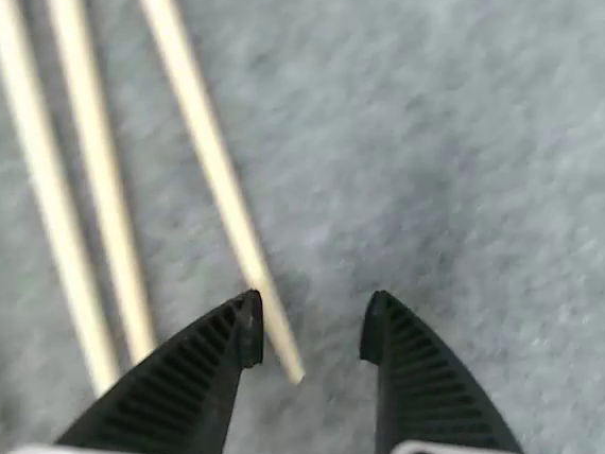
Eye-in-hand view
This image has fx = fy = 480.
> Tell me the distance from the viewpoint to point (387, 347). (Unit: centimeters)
11 centimeters
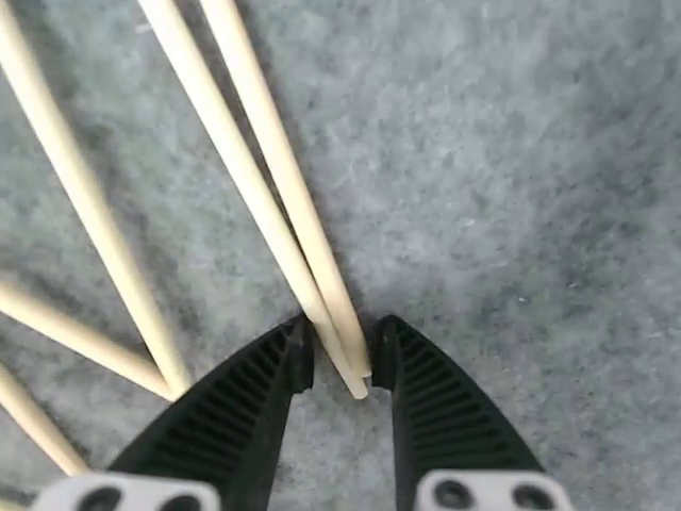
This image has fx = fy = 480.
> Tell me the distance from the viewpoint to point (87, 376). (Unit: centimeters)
12 centimeters
